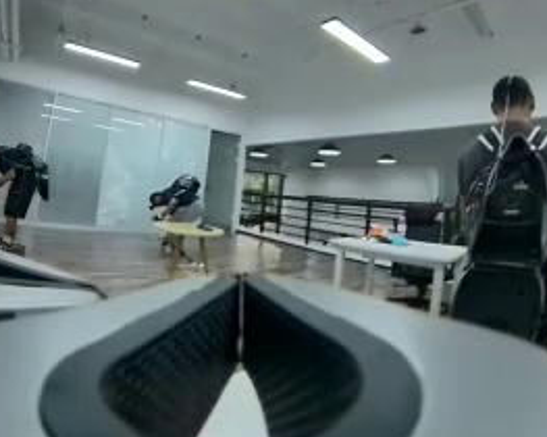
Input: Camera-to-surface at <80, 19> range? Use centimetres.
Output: 371 cm.
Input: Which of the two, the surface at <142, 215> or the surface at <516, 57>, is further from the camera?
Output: The surface at <142, 215>.
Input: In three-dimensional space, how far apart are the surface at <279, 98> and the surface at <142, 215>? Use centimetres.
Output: 356 cm.
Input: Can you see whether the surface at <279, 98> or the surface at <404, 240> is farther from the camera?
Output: The surface at <279, 98>.
